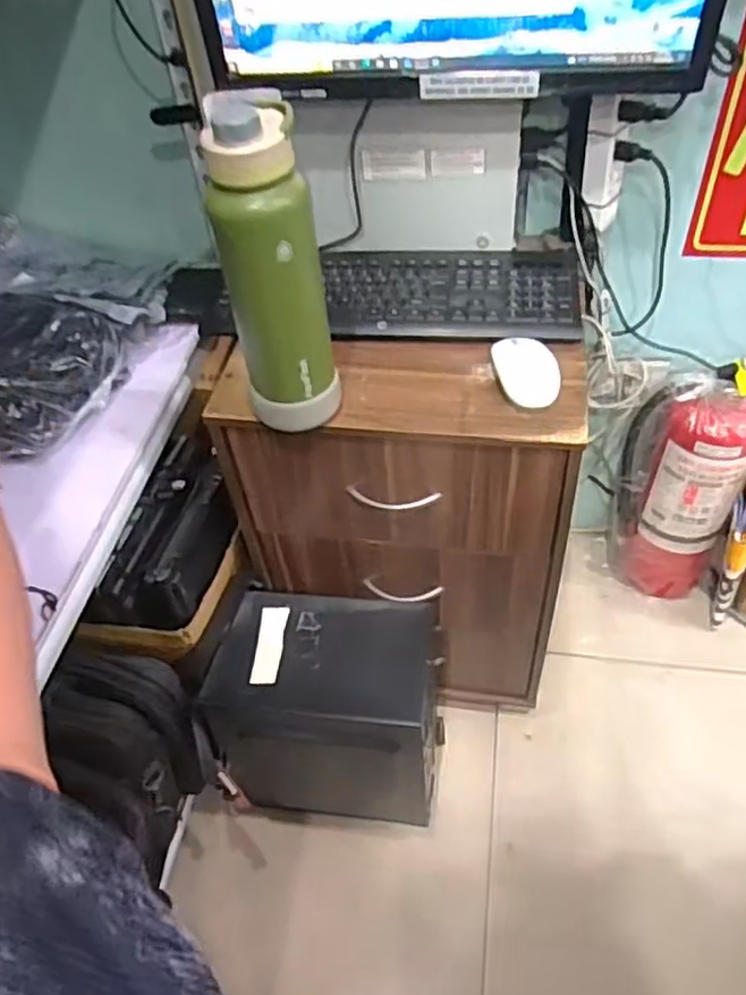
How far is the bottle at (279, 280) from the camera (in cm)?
65.4
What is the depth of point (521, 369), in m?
0.752
